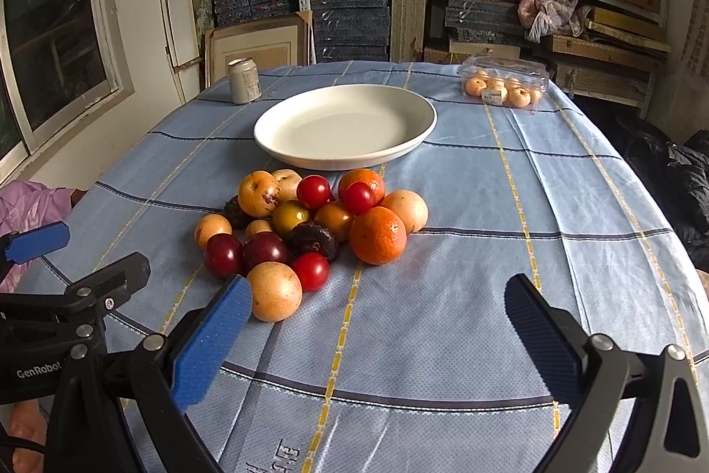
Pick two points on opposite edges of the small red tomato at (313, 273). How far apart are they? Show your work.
Real size ≈ 3.0 cm
Opposite edges: (304, 253), (320, 287)
Size in the image = √((320 - 304)² + (287 - 253)²) = 38 px
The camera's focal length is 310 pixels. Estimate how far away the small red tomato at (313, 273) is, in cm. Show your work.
Depth = focal length × real size / size in the image = 310 × 3.0 / 38 = 24.5 cm
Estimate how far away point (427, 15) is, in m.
1.328
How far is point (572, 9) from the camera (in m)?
1.035
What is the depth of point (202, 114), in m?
0.552
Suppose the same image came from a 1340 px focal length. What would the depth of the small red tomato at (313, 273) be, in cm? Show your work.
Depth = focal length × real size / size in the image = 1340 × 3.0 / 38 = 105.8 cm
